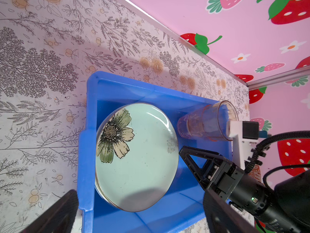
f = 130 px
Prompt: Ignoring left-right and up-down, how far ahead of the fingers along the approach axis is the pale green plate at pixel (138, 161)?
Response: 6.1 in.

Prompt: How far is the pale green plate at pixel (138, 161) laterally from where the fingertips are?
Response: Left 0.2 in.

